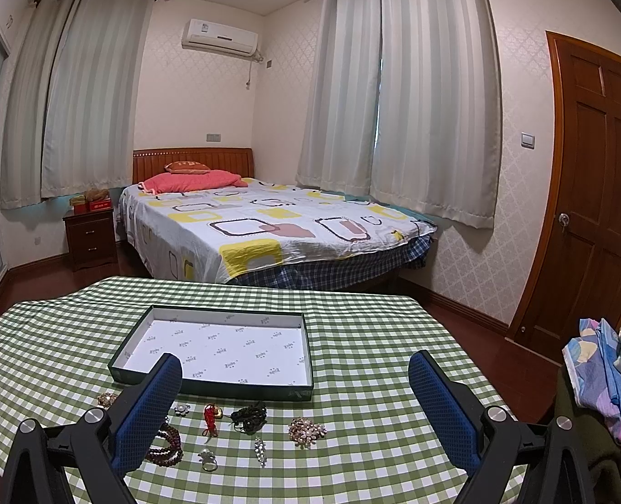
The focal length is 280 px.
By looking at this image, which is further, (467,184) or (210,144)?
(210,144)

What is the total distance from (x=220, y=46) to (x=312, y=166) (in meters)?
1.781

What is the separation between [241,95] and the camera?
2.782 meters

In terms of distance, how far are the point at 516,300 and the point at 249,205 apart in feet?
5.628

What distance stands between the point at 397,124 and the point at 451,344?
1.615 meters

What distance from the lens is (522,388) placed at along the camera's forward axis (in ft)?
3.313

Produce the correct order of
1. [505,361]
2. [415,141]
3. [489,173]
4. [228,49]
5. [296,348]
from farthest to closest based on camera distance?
[228,49]
[415,141]
[489,173]
[505,361]
[296,348]

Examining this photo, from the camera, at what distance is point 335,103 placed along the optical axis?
6.534 ft

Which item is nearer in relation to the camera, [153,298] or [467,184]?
[153,298]

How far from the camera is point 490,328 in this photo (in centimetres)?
151.4

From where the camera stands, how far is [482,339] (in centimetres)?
143.5

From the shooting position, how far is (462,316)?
5.462 ft

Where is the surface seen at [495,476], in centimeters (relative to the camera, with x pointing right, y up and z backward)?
(4.6, -5.2, -3.9)

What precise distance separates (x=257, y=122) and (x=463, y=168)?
2320 mm

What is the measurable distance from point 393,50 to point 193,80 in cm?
198.6

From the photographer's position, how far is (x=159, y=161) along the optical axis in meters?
2.319

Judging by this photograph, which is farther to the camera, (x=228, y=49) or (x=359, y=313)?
(x=228, y=49)

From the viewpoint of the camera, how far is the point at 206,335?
50.1cm

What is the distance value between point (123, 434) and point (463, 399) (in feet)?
0.353

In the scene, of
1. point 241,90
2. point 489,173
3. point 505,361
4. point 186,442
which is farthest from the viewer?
point 241,90

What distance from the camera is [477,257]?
61.19 inches

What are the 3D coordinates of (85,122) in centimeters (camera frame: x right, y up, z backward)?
(-189.3, 118.8, -163.6)

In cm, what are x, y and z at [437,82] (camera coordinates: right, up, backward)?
(81.7, 110.2, -142.3)
